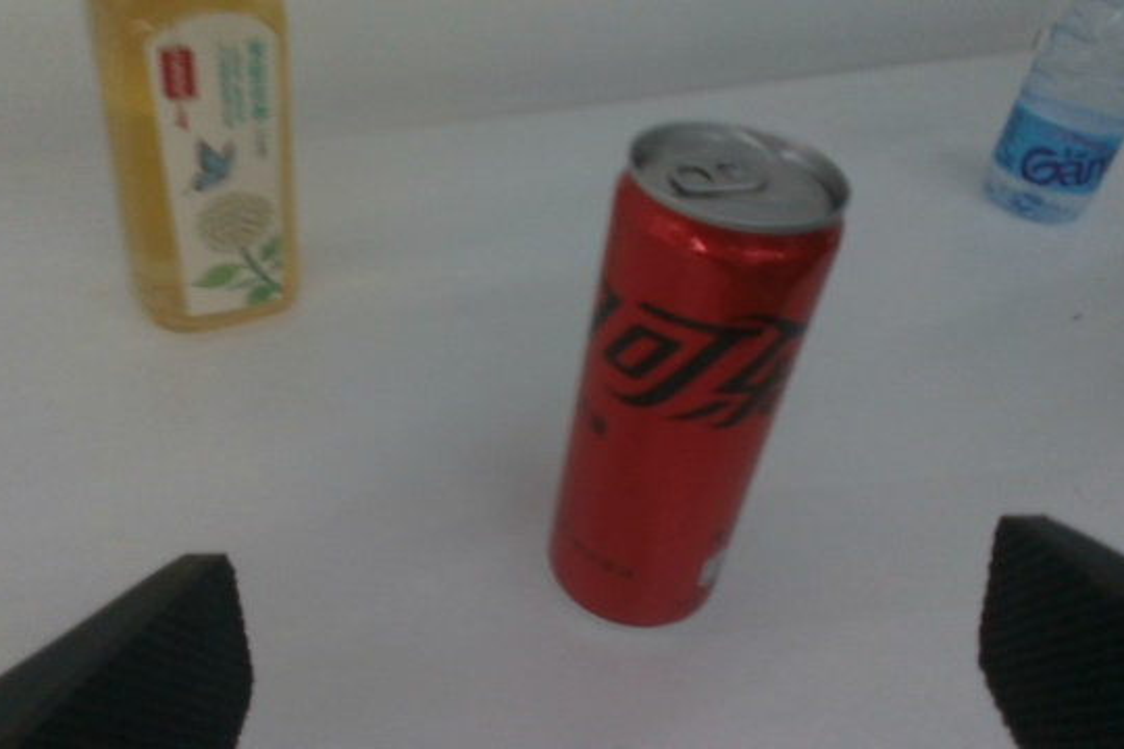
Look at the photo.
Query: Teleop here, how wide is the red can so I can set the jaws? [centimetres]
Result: 5.1 centimetres
